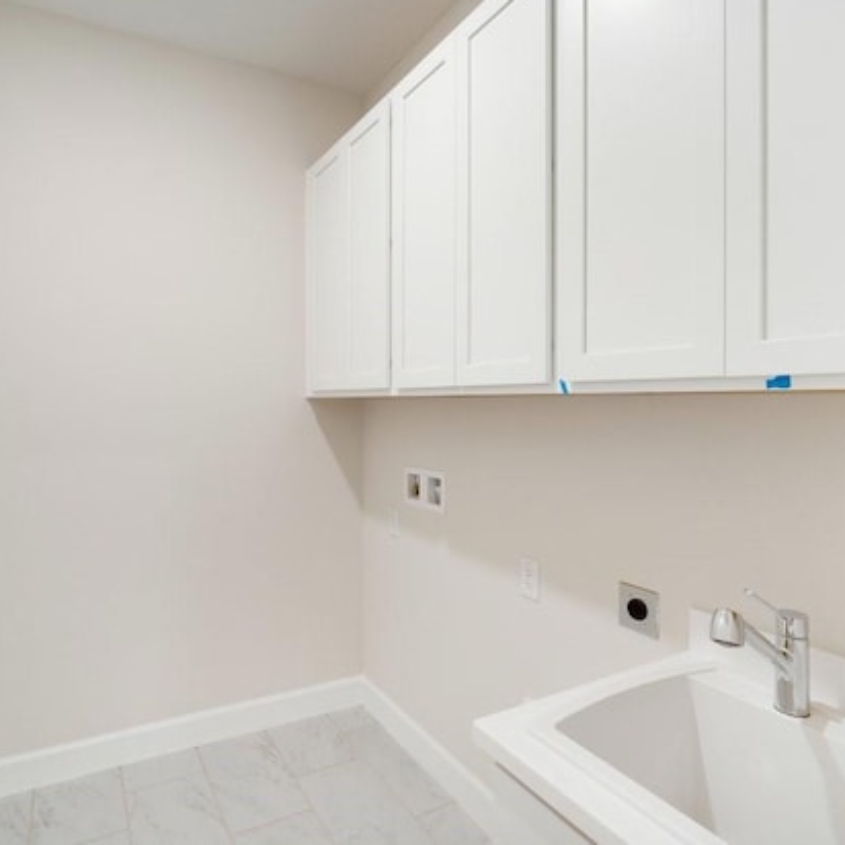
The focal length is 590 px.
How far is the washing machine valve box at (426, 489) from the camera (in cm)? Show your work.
Endpoints: (405, 469), (441, 510)
Physical size ≈ 21.0 cm
Apparent size = √((441 − 405)² + (510 − 469)²) = 55 px
Distance from the camera = focal length × physical size ÷ apparent size = 590 × 21.0 ÷ 55 = 225.3 cm
